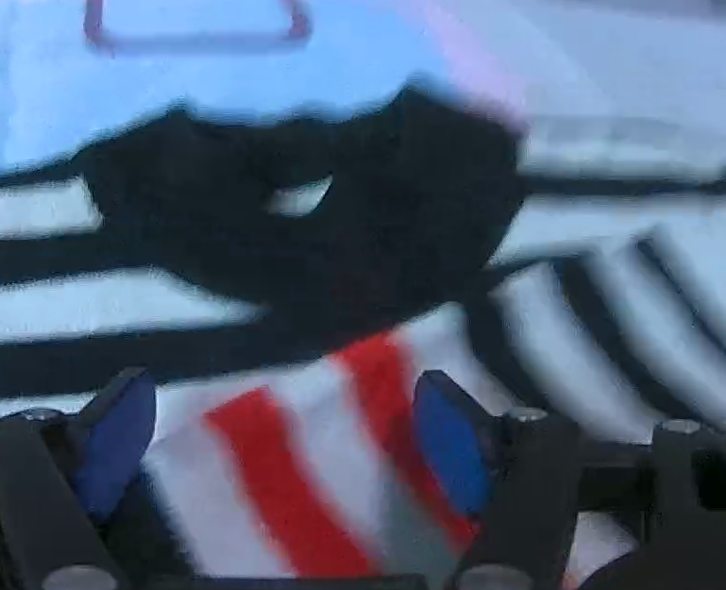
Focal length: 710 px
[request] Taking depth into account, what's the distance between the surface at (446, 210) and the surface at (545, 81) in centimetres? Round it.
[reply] 13 cm.
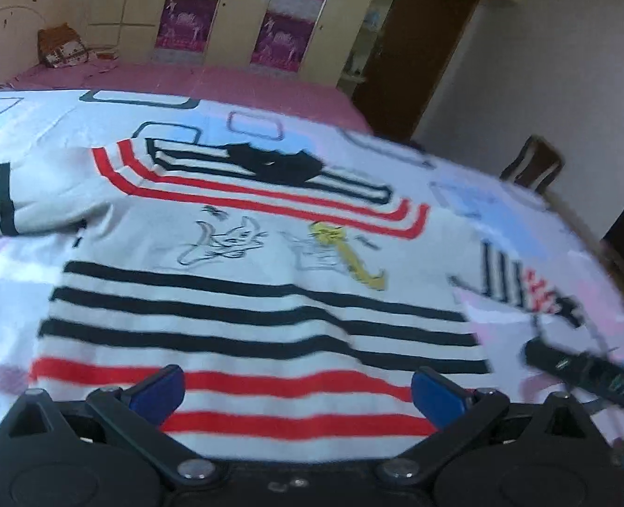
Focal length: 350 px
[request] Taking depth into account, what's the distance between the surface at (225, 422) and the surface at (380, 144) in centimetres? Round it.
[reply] 75 cm.
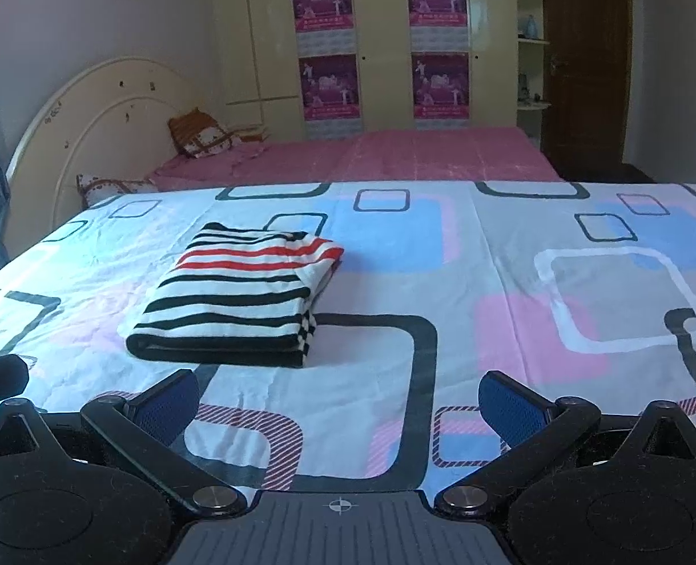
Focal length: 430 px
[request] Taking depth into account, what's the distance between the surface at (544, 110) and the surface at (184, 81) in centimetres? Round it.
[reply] 261 cm.
